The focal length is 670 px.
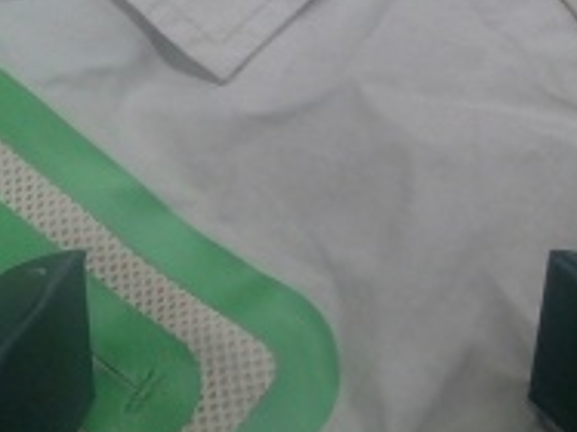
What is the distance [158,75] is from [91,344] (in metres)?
0.052

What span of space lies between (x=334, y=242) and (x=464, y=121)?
0.112ft

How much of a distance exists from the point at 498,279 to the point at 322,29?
5.8 cm

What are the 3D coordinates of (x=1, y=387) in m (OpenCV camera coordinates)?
(-0.027, 0.016, 0.061)

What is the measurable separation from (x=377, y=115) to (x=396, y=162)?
0.033ft

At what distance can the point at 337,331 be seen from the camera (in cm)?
10.5

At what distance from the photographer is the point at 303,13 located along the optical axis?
133mm

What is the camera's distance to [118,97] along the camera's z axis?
0.400 ft

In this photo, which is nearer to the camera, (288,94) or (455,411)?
(455,411)

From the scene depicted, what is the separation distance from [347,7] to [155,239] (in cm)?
6.1

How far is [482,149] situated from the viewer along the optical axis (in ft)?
0.397

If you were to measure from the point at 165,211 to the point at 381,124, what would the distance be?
42mm

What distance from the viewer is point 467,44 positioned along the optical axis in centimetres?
13.2

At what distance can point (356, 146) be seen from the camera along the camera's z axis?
120mm

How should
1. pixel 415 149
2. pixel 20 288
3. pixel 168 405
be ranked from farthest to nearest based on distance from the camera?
pixel 415 149 > pixel 168 405 > pixel 20 288

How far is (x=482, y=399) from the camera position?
10.3 cm

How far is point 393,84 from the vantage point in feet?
0.415

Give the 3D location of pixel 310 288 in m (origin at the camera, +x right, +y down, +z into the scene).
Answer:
(0.003, 0.012, 0.108)

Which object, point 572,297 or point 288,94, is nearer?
point 572,297

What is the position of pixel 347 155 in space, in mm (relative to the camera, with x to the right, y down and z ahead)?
(10, -10, 119)

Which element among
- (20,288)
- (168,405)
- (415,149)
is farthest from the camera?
(415,149)

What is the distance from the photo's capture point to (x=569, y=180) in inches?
4.72

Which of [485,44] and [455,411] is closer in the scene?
[455,411]
